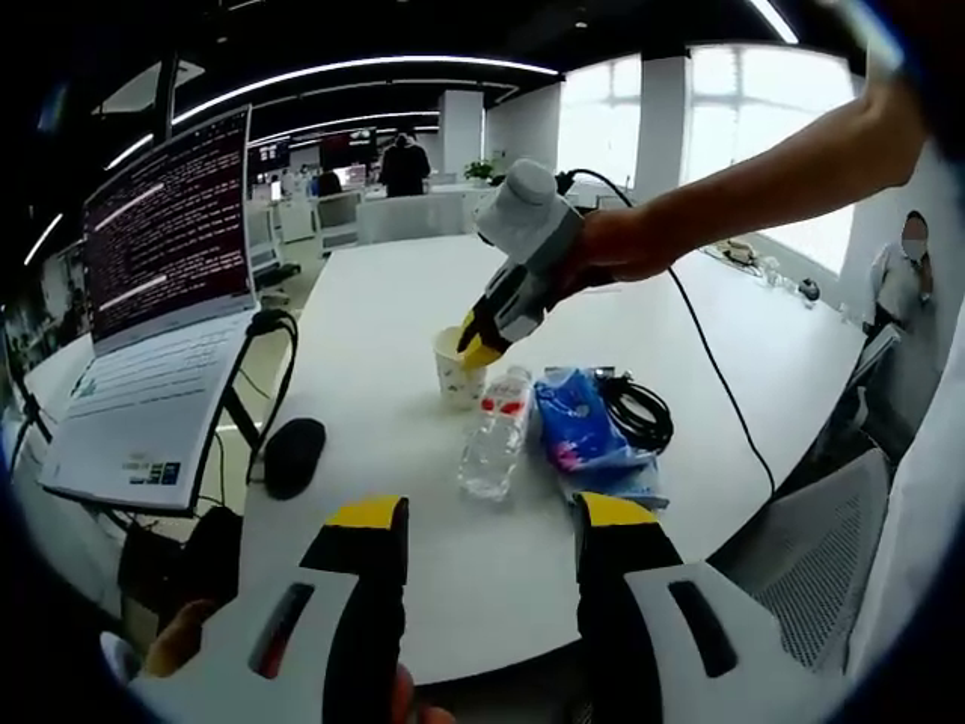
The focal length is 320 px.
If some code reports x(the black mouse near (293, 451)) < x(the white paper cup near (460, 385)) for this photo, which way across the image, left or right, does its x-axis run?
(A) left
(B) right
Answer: B
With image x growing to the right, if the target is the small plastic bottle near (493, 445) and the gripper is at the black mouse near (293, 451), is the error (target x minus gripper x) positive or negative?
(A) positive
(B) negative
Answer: A
